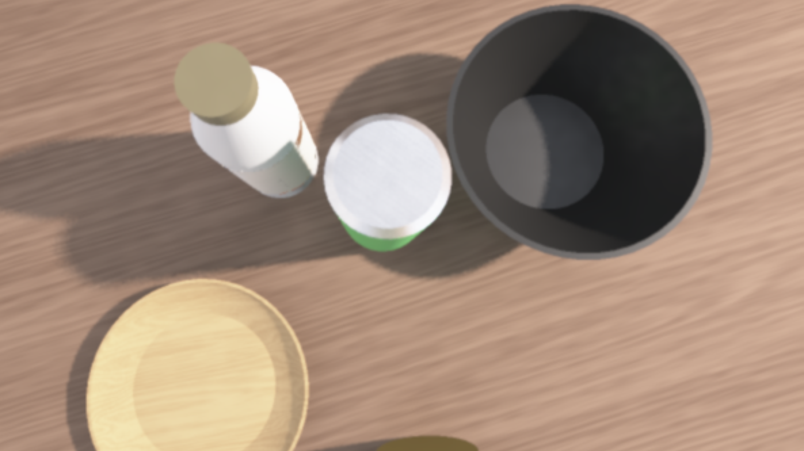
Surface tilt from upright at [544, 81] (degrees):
31
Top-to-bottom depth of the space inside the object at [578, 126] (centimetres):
6
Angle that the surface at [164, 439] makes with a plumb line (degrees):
90
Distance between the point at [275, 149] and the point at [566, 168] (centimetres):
20
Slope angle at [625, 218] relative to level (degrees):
63
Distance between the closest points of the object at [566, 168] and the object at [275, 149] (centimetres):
8
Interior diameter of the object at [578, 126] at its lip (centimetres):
14
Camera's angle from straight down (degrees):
6
